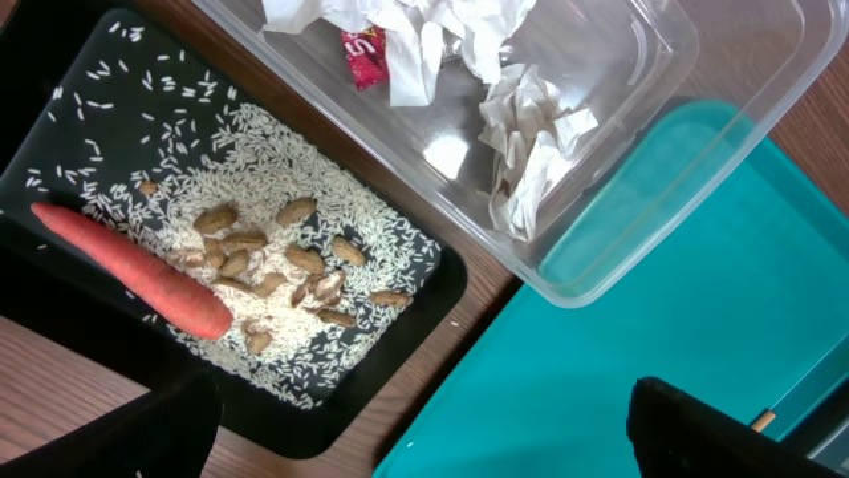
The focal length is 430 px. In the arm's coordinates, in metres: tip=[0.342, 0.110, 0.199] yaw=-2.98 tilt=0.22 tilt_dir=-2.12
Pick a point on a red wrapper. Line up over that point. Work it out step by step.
Red wrapper: at (364, 44)
Where the gripper would land: (380, 204)
Gap right in the image ≈ -0.008 m
Gap up in the image ≈ 0.094 m
Image right, in the arm's axes = (cos(yaw), sin(yaw)) = (cos(-2.98), sin(-2.98)) = (-0.987, -0.161)
Image up, in the arm's axes = (-sin(yaw), cos(yaw)) = (0.161, -0.987)
Move = gap right × image right + gap up × image up = -0.008 × (-0.987, -0.161) + 0.094 × (0.161, -0.987) = (0.023, -0.091) m
Goal = tip + move = (0.342, 0.110) + (0.023, -0.091) = (0.365, 0.019) m
Length of the move = √(0.023² + (-0.091)²) = 0.094 m
Already lined up (within 0.02 m)? 0.094 ≥ 0.02, so no
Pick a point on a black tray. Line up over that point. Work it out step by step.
Black tray: at (60, 298)
Where the gripper would land: (380, 204)
Gap right in the image ≈ -0.203 m
Gap up in the image ≈ -0.055 m
Image right, in the arm's axes = (cos(yaw), sin(yaw)) = (cos(-2.98), sin(-2.98)) = (-0.987, -0.161)
Image up, in the arm's axes = (-sin(yaw), cos(yaw)) = (0.161, -0.987)
Move = gap right × image right + gap up × image up = -0.203 × (-0.987, -0.161) + (-0.055) × (0.161, -0.987) = (0.192, 0.087) m
Goal = tip + move = (0.342, 0.110) + (0.192, 0.087) = (0.534, 0.197) m
Length of the move = √(0.192² + 0.087²) = 0.211 m
Already lined up (within 0.02 m)? 0.211 ≥ 0.02, so no
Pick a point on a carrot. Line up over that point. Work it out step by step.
Carrot: at (175, 294)
Where the gripper would land: (380, 204)
Gap right in the image ≈ -0.130 m
Gap up in the image ≈ -0.051 m
Image right, in the arm's axes = (cos(yaw), sin(yaw)) = (cos(-2.98), sin(-2.98)) = (-0.987, -0.161)
Image up, in the arm's axes = (-sin(yaw), cos(yaw)) = (0.161, -0.987)
Move = gap right × image right + gap up × image up = -0.130 × (-0.987, -0.161) + (-0.051) × (0.161, -0.987) = (0.120, 0.071) m
Goal = tip + move = (0.342, 0.110) + (0.120, 0.071) = (0.462, 0.181) m
Length of the move = √(0.120² + 0.071²) = 0.139 m
Already lined up (within 0.02 m)? 0.139 ≥ 0.02, so no
